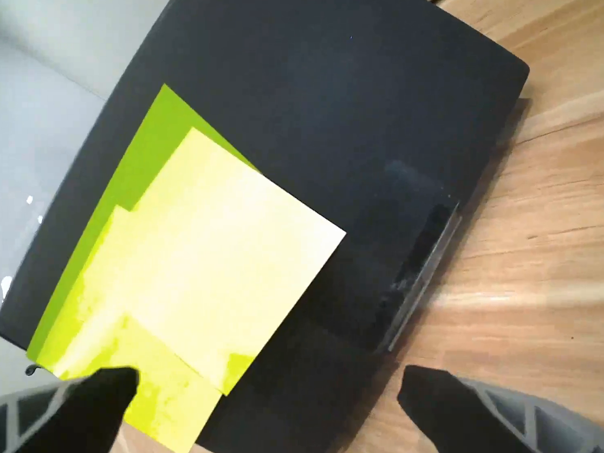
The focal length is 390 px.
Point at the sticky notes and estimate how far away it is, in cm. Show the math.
Position in the image: (193, 273)
Edges: (91, 217), (266, 343)
Size in pixels = sqrt((266 - 91)^2 + (343 - 217)^2) = 216 px
Actual size: about 8.9 cm
Distance from the camera = focal length * actual size / size in pixels = 390 * 8.9 / 216 = 16.1 cm
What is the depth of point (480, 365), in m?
0.139
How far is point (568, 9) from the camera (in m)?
0.171
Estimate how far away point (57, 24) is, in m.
2.044
